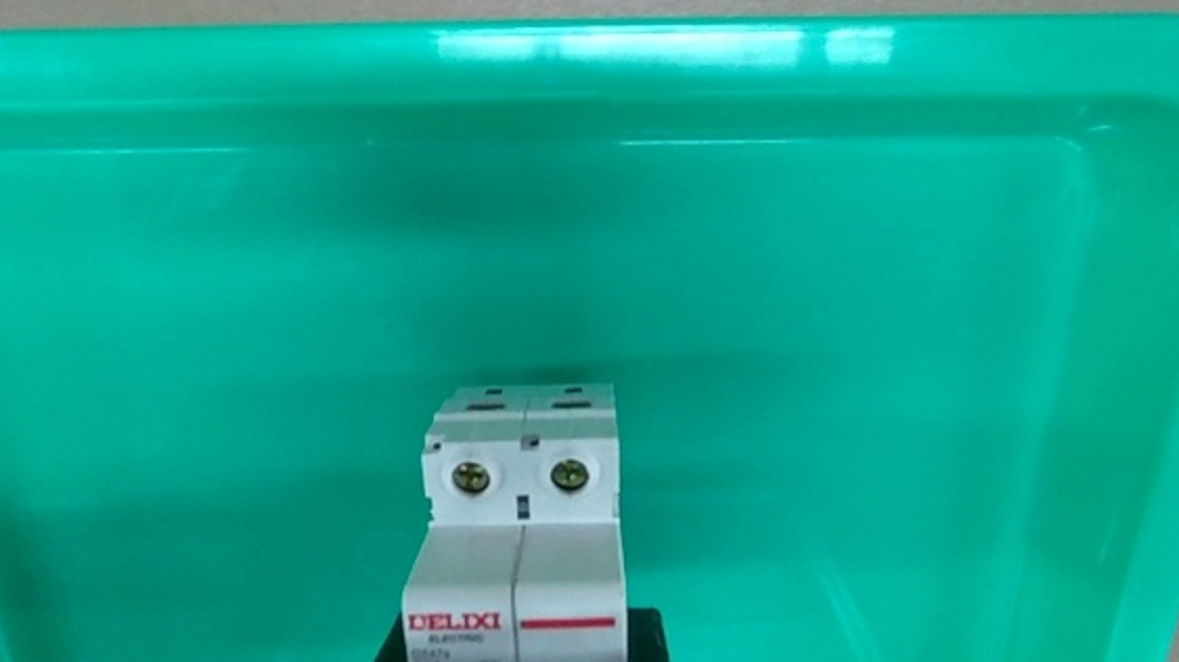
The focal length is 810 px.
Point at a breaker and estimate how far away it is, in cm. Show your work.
Location: (518, 583)
Endpoints: (403, 615), (627, 615)
Apparent span = 627 - 403 = 224 px
Physical span ~ 3.7 cm
Depth = focal length * physical span / apparent span = 810 * 3.7 / 224 = 13.4 cm
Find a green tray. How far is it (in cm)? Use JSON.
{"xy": [899, 279], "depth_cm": 19.1}
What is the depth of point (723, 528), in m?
0.216
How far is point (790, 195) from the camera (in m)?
0.184
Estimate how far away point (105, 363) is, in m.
0.200
